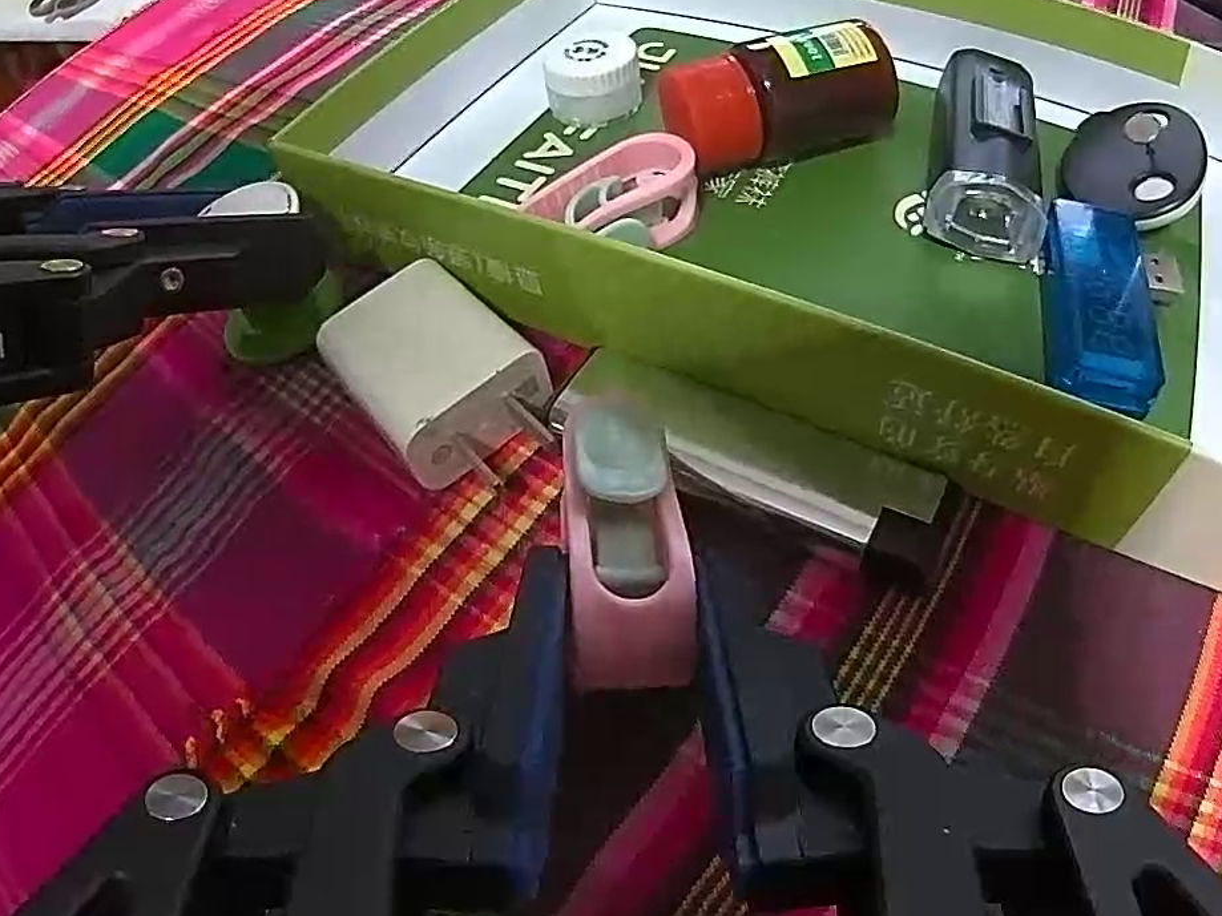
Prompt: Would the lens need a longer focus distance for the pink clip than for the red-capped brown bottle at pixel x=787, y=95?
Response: no

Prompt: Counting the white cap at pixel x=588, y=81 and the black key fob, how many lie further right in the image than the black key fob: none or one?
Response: none

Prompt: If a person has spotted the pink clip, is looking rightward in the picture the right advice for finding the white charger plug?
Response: no

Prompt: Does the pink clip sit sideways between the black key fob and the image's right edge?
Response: no

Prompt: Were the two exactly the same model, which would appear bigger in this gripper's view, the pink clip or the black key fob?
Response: the pink clip

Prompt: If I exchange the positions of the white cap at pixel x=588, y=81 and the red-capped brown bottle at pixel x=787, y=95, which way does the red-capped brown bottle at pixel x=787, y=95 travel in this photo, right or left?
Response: left

